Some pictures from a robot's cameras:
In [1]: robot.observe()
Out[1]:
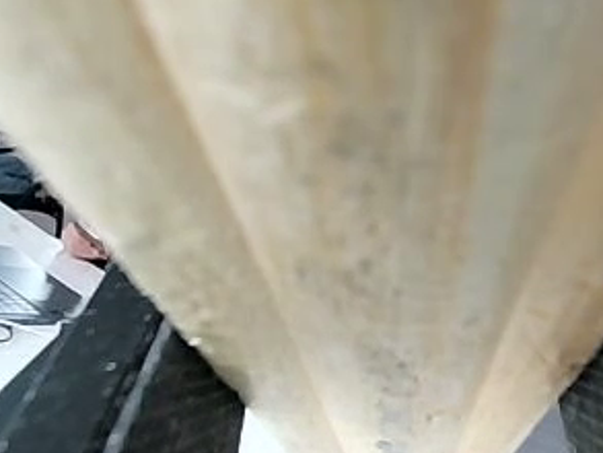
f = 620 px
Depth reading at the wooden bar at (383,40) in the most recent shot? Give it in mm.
about 41 millimetres

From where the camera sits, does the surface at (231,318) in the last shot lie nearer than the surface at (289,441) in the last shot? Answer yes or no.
yes

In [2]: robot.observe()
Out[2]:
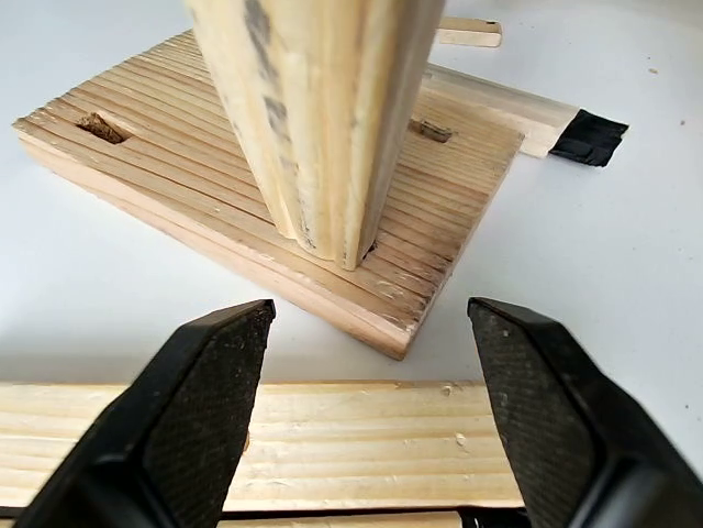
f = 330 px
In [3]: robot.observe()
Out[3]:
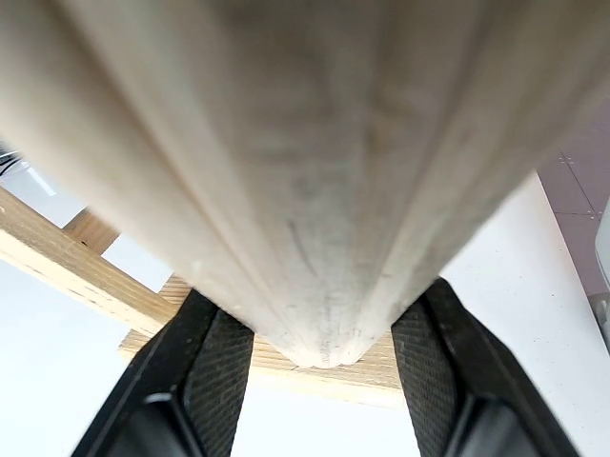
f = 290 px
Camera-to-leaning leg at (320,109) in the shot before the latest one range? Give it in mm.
about 67 millimetres

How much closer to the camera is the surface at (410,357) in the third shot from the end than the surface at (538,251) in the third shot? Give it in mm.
231 millimetres

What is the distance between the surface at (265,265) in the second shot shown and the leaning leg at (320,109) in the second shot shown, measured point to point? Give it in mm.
about 83 millimetres

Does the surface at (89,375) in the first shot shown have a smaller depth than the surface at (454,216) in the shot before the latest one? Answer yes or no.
yes

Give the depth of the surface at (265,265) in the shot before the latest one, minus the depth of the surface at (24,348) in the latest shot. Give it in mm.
-168 millimetres

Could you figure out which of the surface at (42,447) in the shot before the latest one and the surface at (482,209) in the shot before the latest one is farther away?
the surface at (482,209) in the shot before the latest one

